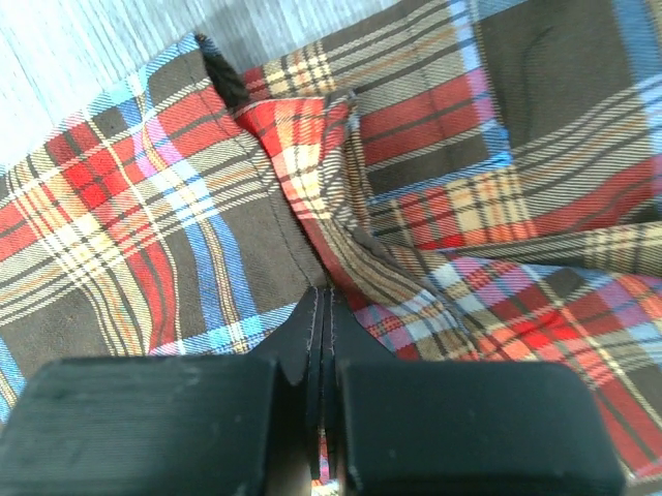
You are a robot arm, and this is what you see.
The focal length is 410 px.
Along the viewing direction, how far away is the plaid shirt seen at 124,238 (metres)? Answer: The estimated depth of the plaid shirt seen at 124,238 from the camera is 0.160 m.
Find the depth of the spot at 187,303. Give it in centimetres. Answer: The spot at 187,303 is at a depth of 15.6 cm.
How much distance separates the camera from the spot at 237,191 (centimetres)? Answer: The spot at 237,191 is at a depth of 14.1 cm.
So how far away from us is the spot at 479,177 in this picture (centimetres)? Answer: From the lens, the spot at 479,177 is about 13.5 cm away.
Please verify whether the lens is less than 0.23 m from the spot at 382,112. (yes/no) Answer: yes
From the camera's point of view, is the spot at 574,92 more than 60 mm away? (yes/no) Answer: yes
